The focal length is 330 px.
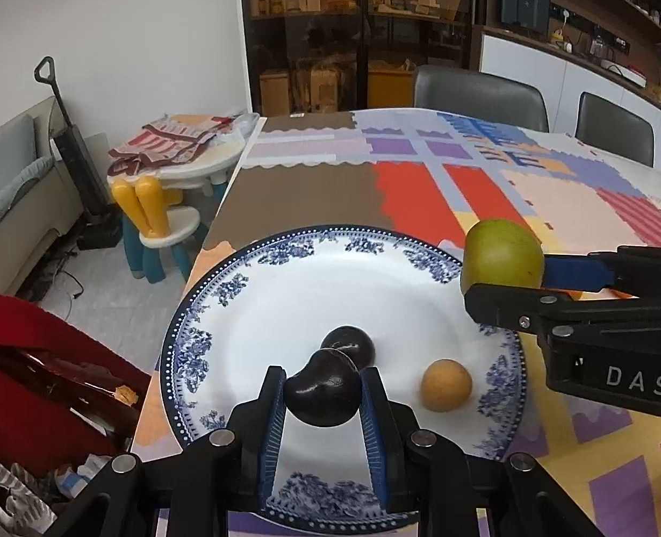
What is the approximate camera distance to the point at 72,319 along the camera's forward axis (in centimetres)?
114.3

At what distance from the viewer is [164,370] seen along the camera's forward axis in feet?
0.534

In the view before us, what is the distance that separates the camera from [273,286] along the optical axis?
230mm

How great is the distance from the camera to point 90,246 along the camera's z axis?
59.53 inches

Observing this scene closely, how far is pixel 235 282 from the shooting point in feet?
0.739

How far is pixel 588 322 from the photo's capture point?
0.084 m

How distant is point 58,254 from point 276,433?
7.042 feet

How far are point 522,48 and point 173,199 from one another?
1433 mm

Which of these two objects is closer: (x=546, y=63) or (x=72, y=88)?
(x=546, y=63)

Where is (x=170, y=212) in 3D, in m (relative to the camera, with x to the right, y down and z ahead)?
(-0.635, -0.232, 1.196)

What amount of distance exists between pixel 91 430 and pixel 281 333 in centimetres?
29.9

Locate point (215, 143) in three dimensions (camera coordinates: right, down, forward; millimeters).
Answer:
(-431, -479, 1139)

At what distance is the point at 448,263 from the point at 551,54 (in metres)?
1.279

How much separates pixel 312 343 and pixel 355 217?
0.491 feet

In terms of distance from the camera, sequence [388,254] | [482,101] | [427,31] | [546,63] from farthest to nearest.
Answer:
[427,31], [546,63], [482,101], [388,254]

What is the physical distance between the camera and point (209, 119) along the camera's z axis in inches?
51.36

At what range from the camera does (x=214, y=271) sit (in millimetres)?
227

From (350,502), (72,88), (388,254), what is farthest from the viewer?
(72,88)

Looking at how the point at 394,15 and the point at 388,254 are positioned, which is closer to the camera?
the point at 388,254

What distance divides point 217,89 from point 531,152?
138.4 cm

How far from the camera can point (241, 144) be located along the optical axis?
3.642 feet

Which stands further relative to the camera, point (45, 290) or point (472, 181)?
point (45, 290)

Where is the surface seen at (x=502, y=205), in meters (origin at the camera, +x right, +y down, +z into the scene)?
(0.194, -0.074, 0.334)
